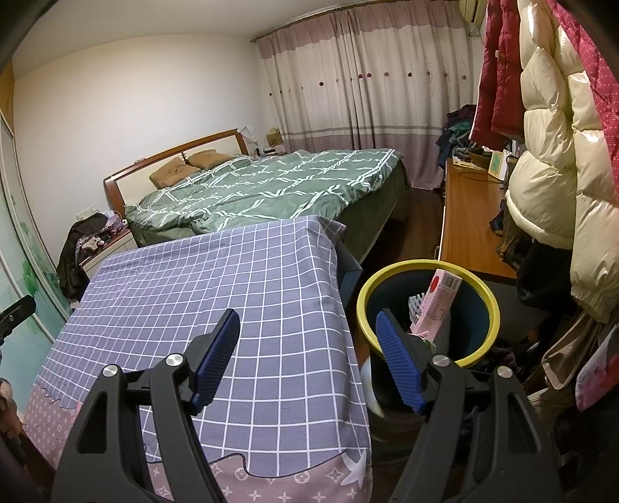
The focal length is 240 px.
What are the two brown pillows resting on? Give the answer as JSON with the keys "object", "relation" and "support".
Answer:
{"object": "brown pillows", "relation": "on", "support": "bed"}
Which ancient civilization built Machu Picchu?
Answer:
Machu Picchu was built by the Inca in the 15th century.
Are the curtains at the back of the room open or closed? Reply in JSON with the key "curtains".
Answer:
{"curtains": "closed"}
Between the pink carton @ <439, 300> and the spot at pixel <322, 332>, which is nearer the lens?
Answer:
spot at pixel <322, 332>
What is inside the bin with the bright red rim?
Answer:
The bin's rim is yellow rather than red, and there is a pink and white box in it.
